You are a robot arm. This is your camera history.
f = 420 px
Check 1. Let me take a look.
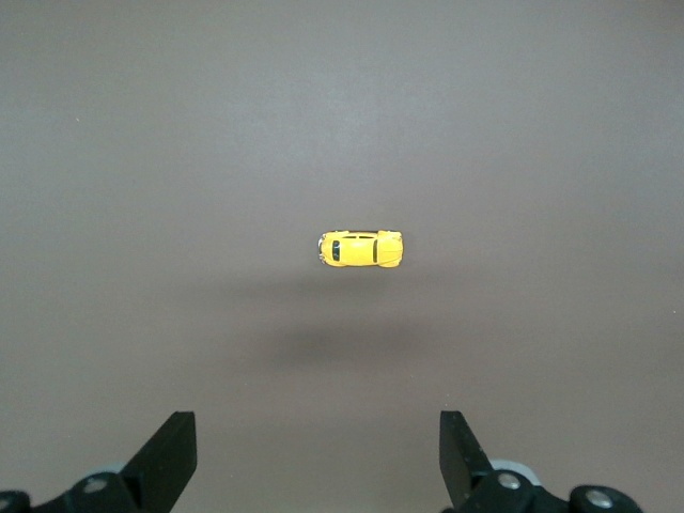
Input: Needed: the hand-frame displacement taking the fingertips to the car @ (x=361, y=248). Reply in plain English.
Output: For the tool tip to get to the car @ (x=361, y=248), move it 3.0 centimetres right, 4.6 centimetres up and 36.5 centimetres forward.
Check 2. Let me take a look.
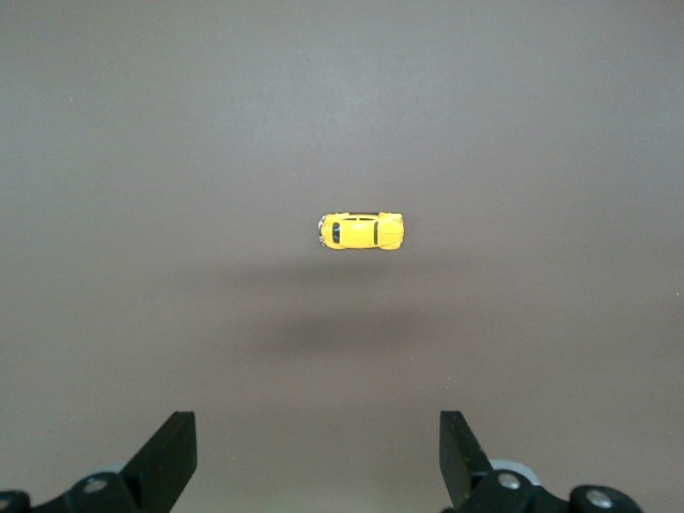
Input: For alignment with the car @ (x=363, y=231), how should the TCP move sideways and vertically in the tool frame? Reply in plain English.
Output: The alignment correction needed for the car @ (x=363, y=231) in the gripper frame is 3.1 centimetres right and 6.8 centimetres up.
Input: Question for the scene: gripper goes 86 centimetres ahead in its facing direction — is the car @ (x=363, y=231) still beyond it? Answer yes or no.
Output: No
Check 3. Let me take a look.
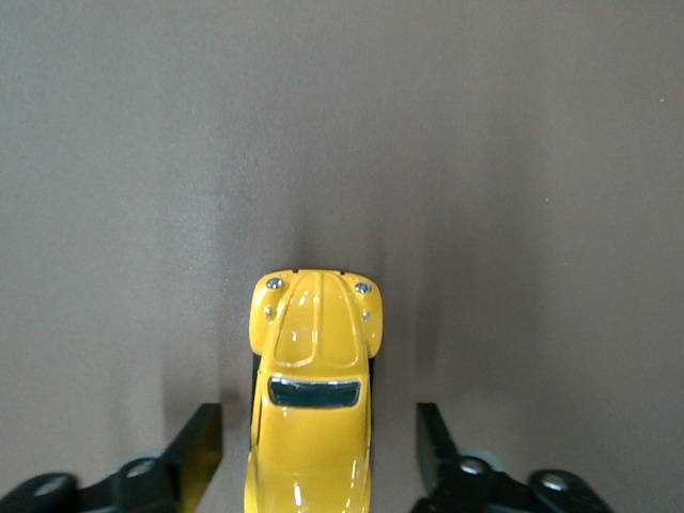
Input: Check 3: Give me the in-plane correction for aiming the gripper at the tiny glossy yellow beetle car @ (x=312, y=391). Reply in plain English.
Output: To line the gripper up with the tiny glossy yellow beetle car @ (x=312, y=391), it should move 0.0 centimetres left and 2.2 centimetres up.
